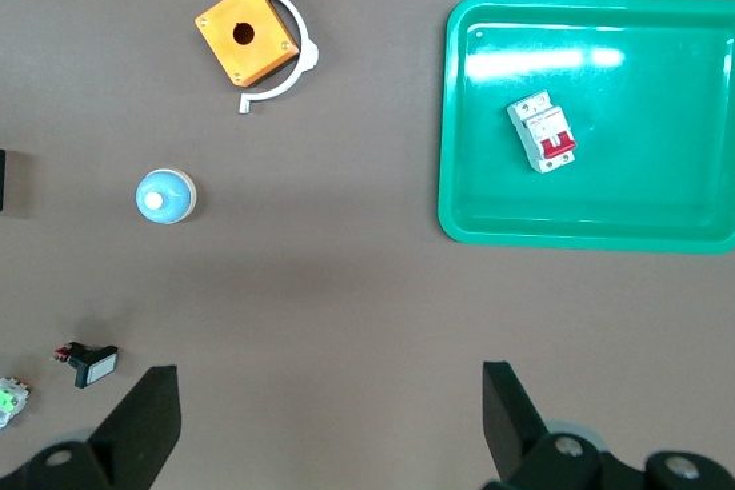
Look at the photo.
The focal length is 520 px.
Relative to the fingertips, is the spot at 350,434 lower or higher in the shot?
lower

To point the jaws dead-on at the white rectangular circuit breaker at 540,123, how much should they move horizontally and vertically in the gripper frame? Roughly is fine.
right by 187 millimeters / up by 80 millimeters

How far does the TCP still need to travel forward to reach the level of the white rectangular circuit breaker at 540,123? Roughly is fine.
351 millimeters

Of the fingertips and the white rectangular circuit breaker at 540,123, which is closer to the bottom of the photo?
the fingertips

